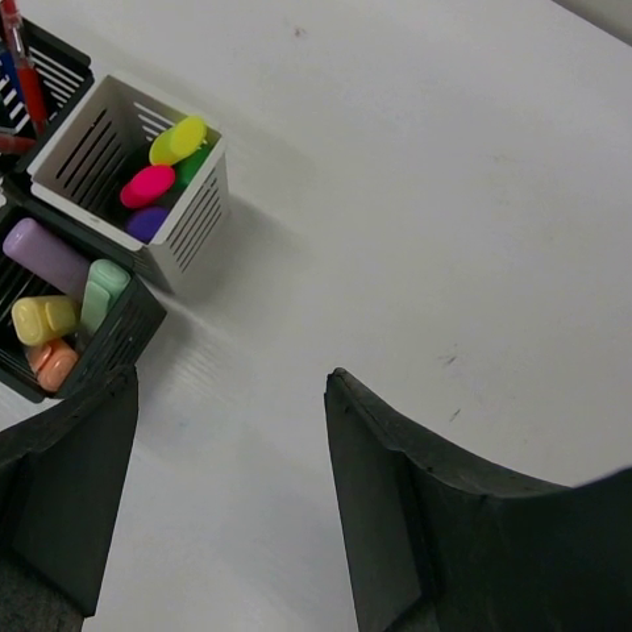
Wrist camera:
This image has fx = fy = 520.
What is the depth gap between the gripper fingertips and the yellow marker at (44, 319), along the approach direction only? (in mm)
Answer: 76
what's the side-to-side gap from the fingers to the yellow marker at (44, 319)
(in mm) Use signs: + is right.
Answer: -94
